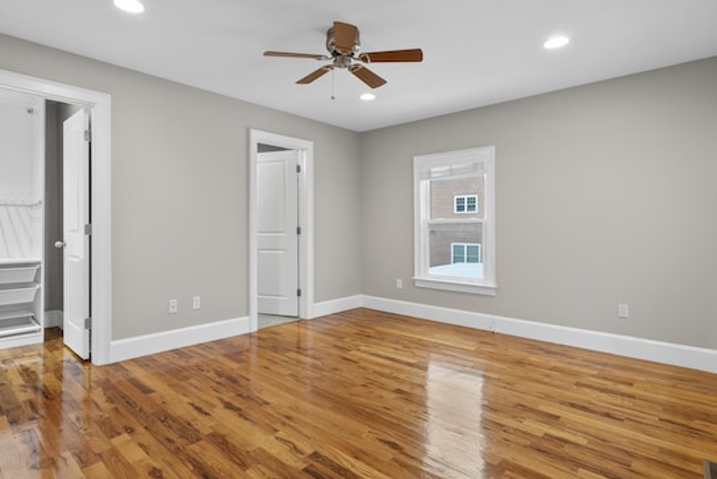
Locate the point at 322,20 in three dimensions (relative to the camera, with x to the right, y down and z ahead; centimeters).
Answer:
(-24, -147, 267)

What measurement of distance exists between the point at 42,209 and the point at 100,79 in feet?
5.92

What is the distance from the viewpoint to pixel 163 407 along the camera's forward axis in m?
2.61

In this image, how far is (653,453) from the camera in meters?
2.23

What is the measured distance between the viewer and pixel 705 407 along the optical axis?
2805mm

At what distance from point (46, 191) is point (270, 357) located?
131 inches

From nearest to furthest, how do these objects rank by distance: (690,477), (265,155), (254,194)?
(690,477) < (254,194) < (265,155)

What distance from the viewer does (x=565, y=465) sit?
209 cm

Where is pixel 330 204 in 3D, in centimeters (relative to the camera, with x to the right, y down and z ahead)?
(-39, -48, 552)

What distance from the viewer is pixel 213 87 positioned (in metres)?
3.94

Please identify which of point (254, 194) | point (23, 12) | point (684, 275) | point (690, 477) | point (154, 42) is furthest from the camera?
point (254, 194)

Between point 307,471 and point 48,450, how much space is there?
4.53 feet

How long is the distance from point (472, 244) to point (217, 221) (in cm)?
296

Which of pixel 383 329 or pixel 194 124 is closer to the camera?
pixel 194 124

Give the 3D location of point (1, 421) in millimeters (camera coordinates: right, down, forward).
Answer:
(-2147, 1095, 2346)

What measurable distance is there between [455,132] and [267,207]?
102 inches

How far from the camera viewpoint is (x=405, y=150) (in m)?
5.44

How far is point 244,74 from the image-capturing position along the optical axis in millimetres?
3606

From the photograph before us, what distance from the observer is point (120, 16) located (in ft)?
8.46

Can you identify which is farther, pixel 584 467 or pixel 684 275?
pixel 684 275

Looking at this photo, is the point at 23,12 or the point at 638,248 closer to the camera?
the point at 23,12

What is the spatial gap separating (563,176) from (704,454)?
264cm

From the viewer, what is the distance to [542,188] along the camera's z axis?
14.2ft
